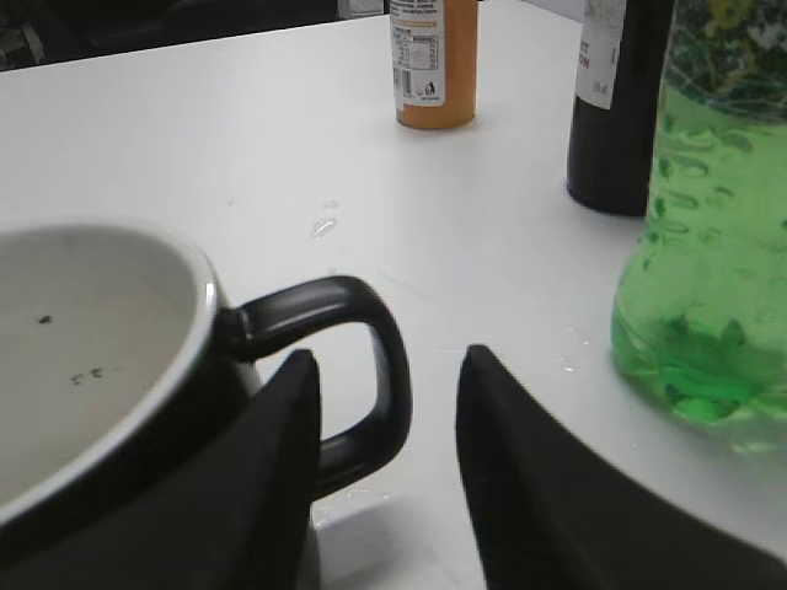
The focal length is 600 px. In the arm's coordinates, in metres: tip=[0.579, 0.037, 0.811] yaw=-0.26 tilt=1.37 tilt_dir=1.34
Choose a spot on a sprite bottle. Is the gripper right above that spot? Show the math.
Sprite bottle: at (701, 301)
Spot straight below the gripper: (417, 550)
Error right in the picture ≈ 0.082 m
Error up in the picture ≈ 0.041 m
Picture right, in the arm's axes = (cos(yaw), sin(yaw)) = (cos(-0.26), sin(-0.26)) = (0.966, -0.257)
Picture up, in the arm's axes = (-sin(yaw), cos(yaw)) = (0.257, 0.966)
Move = error right × picture right + error up × picture up = 0.082 × (0.966, -0.257) + 0.041 × (0.257, 0.966) = (0.090, 0.019) m
Target = tip + move = (0.579, 0.037) + (0.090, 0.019) = (0.669, 0.056) m
Distance to move = √(0.090² + 0.019²) = 0.092 m
Lined up (within 0.02 m)? 0.092 ≥ 0.02, so no
